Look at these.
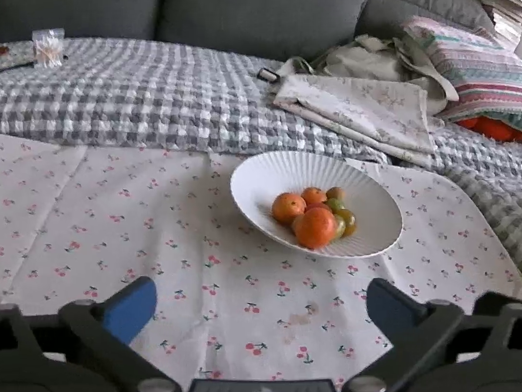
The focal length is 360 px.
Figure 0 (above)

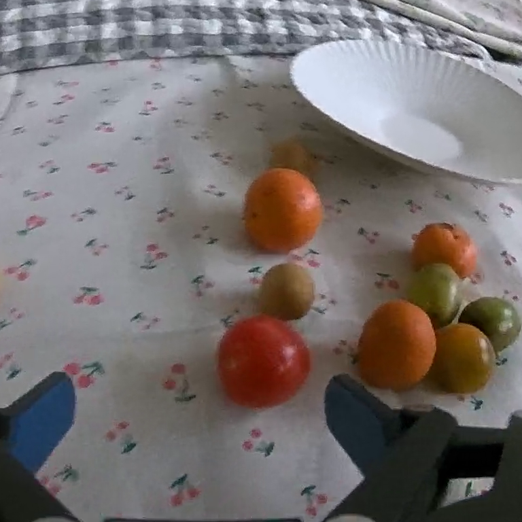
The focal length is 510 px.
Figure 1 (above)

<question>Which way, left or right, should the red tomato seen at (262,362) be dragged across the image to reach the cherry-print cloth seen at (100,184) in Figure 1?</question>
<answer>Left.</answer>
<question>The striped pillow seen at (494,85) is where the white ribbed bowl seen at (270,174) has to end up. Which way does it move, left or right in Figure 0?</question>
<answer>Right.</answer>
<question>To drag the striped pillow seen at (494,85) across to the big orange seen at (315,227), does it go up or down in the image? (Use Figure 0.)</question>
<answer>Down.</answer>
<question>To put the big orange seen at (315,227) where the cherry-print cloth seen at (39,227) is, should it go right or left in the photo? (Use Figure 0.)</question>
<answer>Left.</answer>
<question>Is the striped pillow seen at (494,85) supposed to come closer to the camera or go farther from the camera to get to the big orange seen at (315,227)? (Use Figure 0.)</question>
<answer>Closer.</answer>
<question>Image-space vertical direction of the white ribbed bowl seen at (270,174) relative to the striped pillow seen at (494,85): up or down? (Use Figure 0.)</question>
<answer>Down.</answer>
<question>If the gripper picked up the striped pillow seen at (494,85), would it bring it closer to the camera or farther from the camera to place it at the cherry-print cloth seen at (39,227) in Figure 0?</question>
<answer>Closer.</answer>
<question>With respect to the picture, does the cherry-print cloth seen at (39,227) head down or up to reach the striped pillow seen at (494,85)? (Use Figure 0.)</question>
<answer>Up.</answer>
